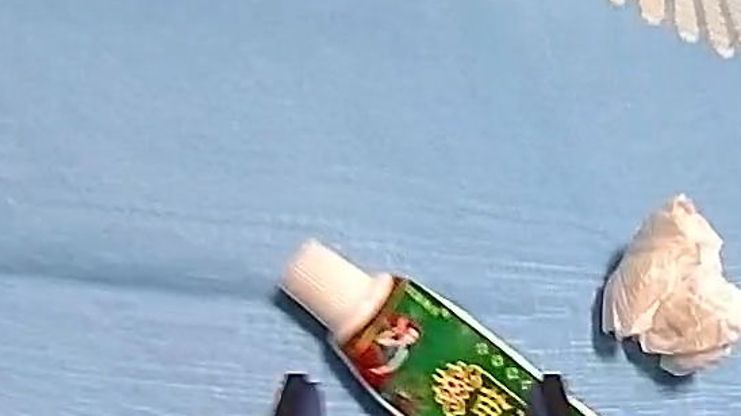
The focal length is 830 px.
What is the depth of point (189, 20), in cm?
21.0
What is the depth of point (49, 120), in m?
0.178
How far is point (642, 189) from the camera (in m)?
0.229
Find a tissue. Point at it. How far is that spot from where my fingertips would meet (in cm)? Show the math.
Where the fingertips would meet: at (425, 406), depth ≈ 13.1 cm
Tissue: at (668, 293), depth ≈ 17.9 cm
Forward = object depth - fingertip depth = 17.9 - 13.1 = 4.8 cm
Right of the fingertips ≈ 5.4 cm
Down from the fingertips ≈ -1.1 cm
Total distance = √(forward² + right² + down²) = √(4.8² + 5.4² + (-1.1)²) = 7.3 cm
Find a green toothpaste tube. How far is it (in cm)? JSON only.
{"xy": [459, 385], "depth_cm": 17.0}
